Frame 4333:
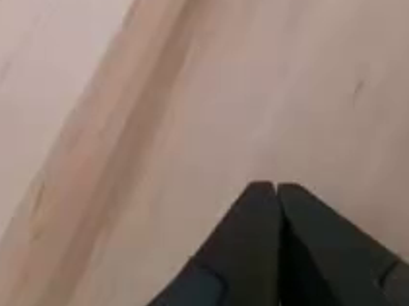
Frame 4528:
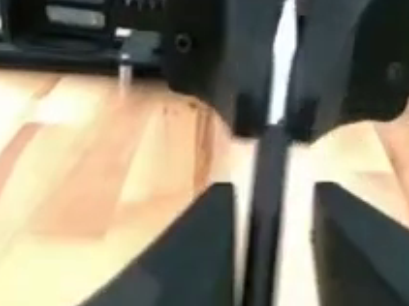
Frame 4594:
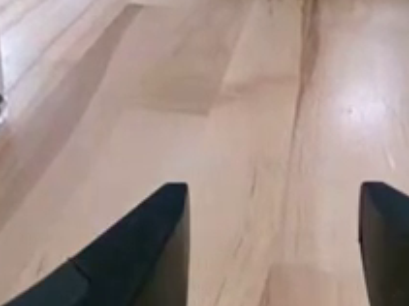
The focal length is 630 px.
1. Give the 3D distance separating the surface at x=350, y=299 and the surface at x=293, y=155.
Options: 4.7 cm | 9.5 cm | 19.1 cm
9.5 cm
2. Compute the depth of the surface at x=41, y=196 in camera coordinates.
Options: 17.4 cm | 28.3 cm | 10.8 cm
28.3 cm
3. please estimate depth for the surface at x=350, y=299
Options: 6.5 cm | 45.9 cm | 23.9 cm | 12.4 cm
23.9 cm
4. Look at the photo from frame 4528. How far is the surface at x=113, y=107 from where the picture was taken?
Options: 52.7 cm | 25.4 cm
52.7 cm
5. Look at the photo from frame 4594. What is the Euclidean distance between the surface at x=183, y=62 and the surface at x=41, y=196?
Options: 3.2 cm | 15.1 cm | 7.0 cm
15.1 cm
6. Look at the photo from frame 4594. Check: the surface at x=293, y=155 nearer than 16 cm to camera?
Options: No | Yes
No
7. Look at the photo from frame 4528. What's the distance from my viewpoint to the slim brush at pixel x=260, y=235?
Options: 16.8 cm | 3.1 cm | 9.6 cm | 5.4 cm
9.6 cm
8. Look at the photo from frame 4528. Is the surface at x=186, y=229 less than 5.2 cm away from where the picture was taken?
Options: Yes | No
No
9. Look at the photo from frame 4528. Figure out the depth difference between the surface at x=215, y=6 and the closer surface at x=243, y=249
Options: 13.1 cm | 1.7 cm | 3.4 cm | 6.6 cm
6.6 cm
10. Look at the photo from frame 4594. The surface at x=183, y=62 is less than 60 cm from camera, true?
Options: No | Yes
Yes
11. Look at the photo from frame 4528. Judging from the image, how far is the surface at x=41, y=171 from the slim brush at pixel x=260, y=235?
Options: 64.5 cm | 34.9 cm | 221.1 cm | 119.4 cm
34.9 cm
